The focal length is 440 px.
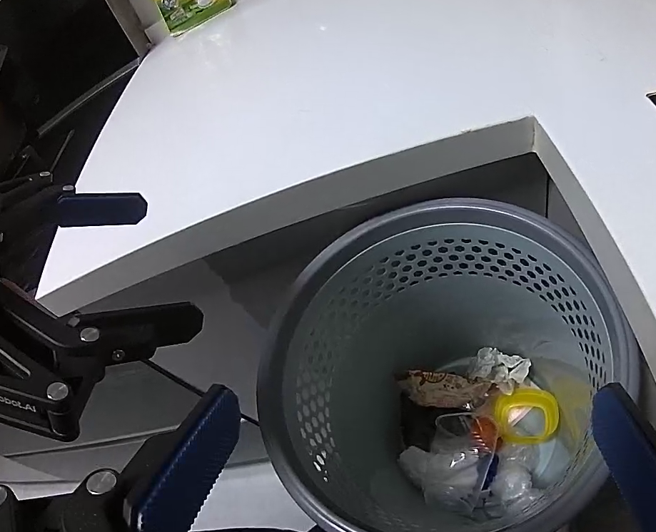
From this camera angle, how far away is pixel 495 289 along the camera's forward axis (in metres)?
0.39

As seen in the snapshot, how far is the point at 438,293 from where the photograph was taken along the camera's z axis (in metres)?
0.42

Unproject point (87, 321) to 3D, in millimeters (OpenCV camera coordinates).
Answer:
(-87, 19, 139)

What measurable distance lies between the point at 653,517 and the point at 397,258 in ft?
1.05

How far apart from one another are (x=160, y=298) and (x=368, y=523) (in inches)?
11.50

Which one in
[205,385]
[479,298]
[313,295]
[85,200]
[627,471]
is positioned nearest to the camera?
[627,471]

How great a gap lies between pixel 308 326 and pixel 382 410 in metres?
0.17

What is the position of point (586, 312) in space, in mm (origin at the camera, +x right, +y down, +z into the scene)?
(186, 34, 278)

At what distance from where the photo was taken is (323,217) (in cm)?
35.3

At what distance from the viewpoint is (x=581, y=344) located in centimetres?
30.9

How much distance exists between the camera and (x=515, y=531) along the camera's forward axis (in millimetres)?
195

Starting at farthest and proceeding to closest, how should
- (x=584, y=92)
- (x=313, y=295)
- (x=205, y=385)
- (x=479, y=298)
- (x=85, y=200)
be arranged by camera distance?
(x=205, y=385) → (x=479, y=298) → (x=313, y=295) → (x=584, y=92) → (x=85, y=200)

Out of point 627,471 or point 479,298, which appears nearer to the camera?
point 627,471

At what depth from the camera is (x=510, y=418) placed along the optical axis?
441mm

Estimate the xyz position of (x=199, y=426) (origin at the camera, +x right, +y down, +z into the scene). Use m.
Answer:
(-0.033, 0.038, 0.099)

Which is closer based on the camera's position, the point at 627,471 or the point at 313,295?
the point at 627,471

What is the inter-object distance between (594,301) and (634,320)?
0.07m

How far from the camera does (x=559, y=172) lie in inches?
10.01

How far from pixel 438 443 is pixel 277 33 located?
53.5 centimetres

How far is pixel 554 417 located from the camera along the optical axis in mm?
415

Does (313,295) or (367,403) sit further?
(367,403)

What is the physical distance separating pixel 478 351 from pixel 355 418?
0.17m

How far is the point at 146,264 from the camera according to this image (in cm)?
35.8
